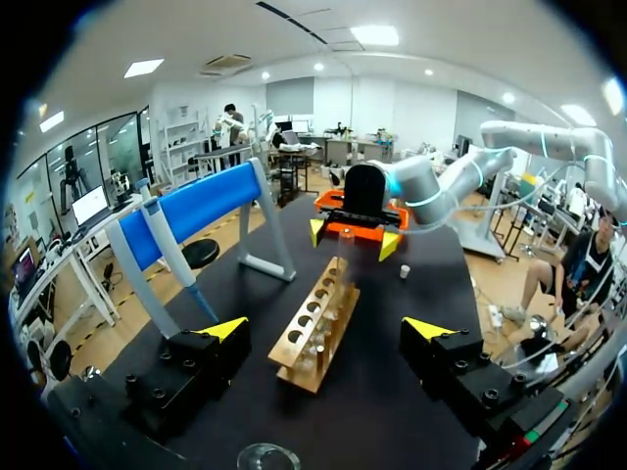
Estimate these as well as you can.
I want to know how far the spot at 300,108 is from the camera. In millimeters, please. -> around 4897 mm
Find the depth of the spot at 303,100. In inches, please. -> around 187 in
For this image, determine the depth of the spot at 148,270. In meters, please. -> around 1.54 m
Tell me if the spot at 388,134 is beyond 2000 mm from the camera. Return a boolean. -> true
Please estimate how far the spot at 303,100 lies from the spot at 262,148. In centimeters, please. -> around 333 cm
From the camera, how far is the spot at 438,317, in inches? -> around 15 in
